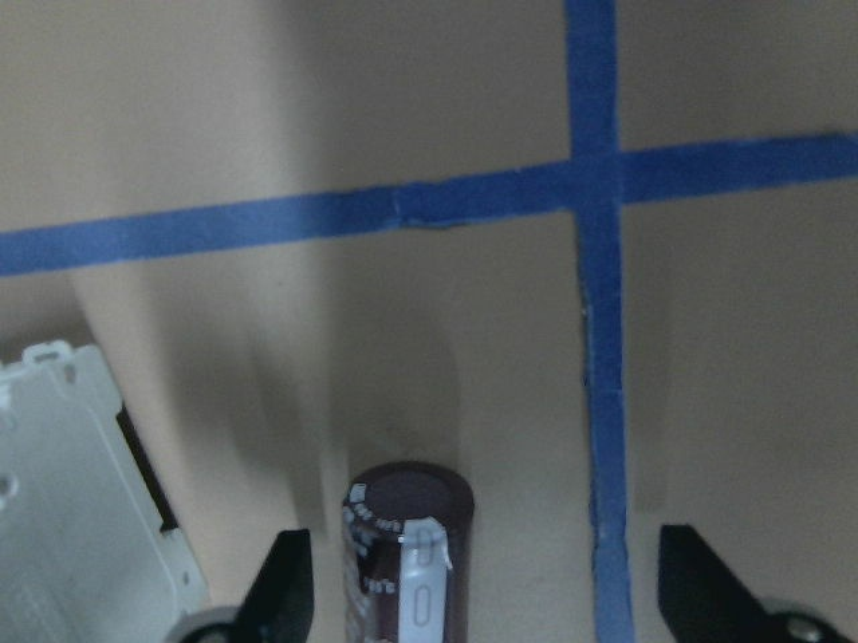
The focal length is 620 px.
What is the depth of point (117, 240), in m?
0.137
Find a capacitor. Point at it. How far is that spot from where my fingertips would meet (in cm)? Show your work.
Where the fingertips would meet: pixel (480, 546), depth ≈ 16.0 cm
Capacitor: pixel (406, 509), depth ≈ 13.6 cm
Ahead = object depth - fingertip depth = 13.6 - 16.0 = -2.4 cm
Right of the fingertips ≈ -1.8 cm
Down from the fingertips ≈ -1.7 cm
Total distance = √(ahead² + right² + down²) = √((-2.4)² + (-1.8)² + (-1.7)²) = 3.4 cm
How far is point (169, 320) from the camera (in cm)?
14.3
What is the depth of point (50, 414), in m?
0.125
